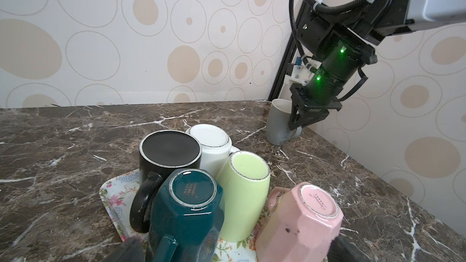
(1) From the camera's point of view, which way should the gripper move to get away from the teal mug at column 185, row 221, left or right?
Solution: right
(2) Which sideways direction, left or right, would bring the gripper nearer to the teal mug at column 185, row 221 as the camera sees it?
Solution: left
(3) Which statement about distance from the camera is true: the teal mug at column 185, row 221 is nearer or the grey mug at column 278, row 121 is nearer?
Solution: the teal mug is nearer
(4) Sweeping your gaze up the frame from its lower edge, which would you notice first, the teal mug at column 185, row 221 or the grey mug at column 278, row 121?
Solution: the teal mug
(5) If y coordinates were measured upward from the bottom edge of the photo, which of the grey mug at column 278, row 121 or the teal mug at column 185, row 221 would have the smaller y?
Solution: the teal mug
